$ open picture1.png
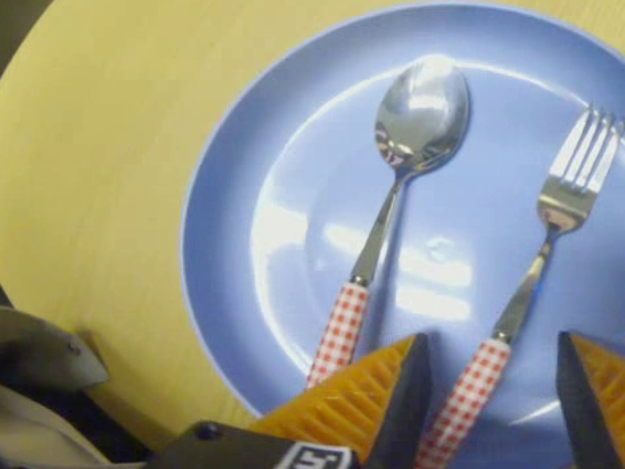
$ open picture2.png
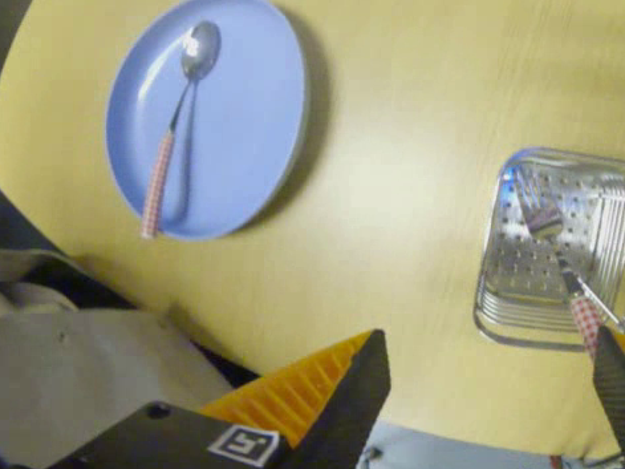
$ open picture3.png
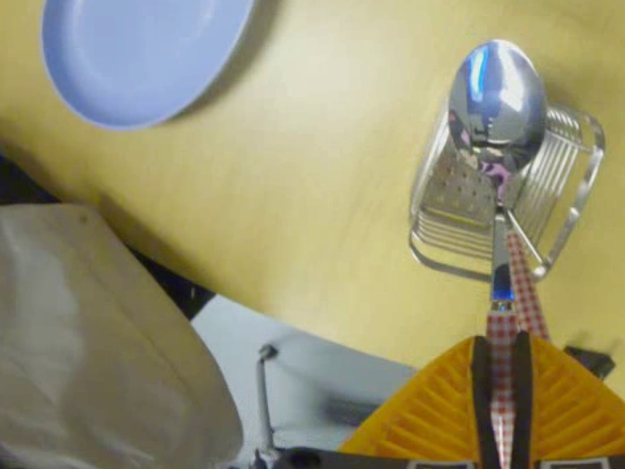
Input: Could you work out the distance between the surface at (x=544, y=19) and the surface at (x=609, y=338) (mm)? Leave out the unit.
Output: 320
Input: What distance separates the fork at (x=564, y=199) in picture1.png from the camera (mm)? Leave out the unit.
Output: 143
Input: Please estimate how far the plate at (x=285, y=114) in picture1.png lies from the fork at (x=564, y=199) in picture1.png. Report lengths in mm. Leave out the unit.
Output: 126
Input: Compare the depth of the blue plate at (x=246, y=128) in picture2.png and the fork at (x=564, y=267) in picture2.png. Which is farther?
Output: blue plate
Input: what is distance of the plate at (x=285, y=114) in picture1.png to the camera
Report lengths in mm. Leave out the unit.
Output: 189
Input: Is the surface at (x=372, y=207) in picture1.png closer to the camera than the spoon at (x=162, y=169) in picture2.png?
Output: Yep
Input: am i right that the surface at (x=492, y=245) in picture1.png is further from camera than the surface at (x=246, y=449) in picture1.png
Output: Yep
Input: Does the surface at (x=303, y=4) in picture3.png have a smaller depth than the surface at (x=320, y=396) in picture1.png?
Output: Nope
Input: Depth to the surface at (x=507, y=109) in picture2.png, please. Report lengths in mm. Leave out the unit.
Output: 260
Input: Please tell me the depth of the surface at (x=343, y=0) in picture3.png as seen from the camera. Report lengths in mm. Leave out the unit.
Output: 259
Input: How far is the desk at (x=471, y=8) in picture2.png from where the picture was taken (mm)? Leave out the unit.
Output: 261
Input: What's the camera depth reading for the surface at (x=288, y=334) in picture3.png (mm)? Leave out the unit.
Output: 1216
